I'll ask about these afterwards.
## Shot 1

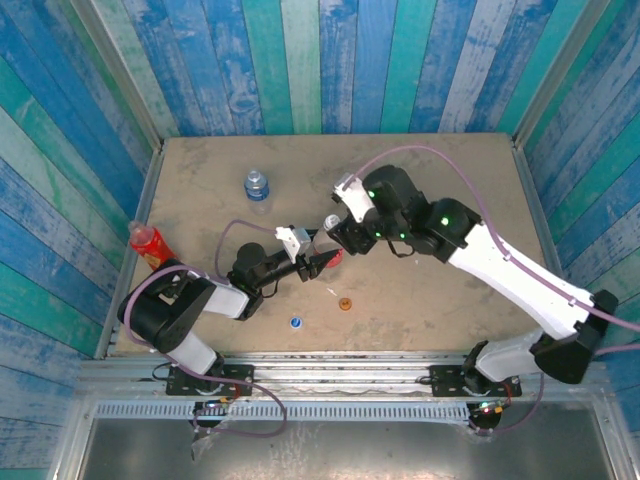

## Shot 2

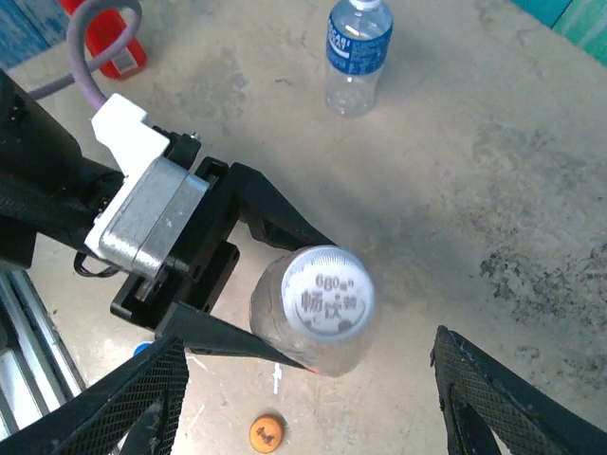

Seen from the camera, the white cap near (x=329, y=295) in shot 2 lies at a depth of 11.8 centimeters.
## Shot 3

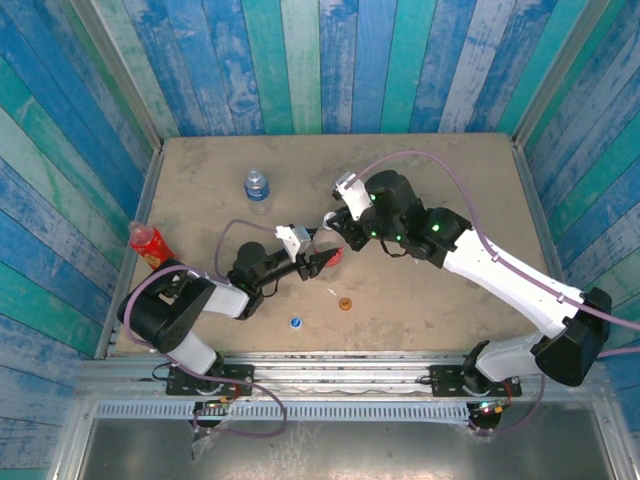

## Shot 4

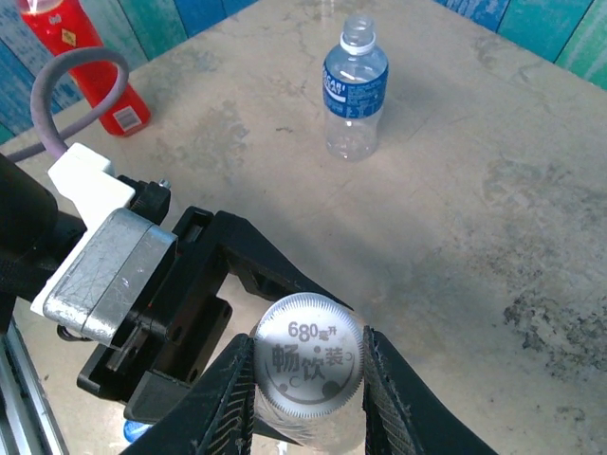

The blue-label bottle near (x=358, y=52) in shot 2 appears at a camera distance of 36.0 centimeters.
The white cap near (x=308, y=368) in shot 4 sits 9.2 centimeters from the camera.
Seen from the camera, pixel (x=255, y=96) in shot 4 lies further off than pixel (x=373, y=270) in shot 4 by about 13.4 centimeters.
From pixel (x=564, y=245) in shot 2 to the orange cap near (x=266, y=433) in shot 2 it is 35.5 centimeters.
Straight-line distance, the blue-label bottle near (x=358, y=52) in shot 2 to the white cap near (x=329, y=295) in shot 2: 31.2 centimeters.
